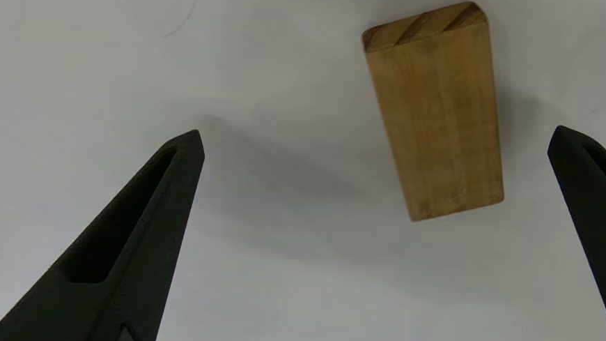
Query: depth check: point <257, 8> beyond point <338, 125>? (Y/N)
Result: N
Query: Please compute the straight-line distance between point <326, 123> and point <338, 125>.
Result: 0.004 metres
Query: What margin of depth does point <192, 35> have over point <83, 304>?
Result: 0.058 metres
